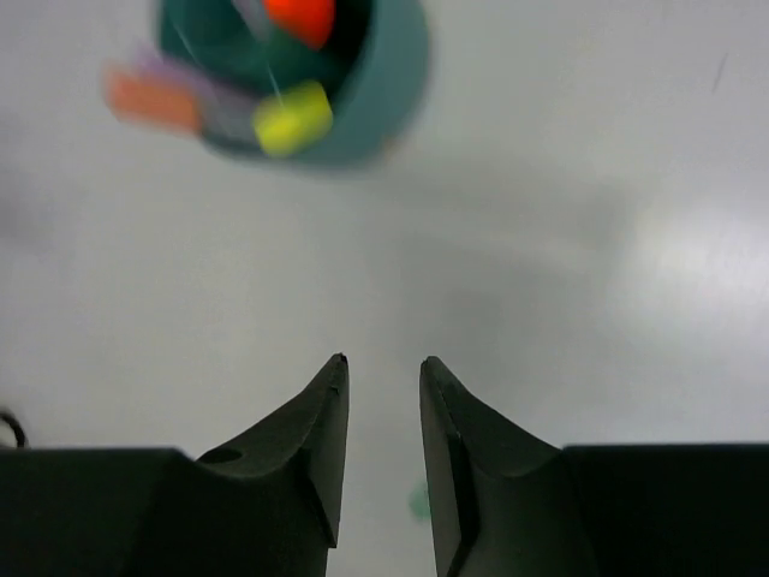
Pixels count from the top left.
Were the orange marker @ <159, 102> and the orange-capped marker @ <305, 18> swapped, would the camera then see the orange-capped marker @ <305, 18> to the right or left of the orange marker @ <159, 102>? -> Left.
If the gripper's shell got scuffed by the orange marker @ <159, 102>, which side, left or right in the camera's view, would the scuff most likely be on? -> Left.
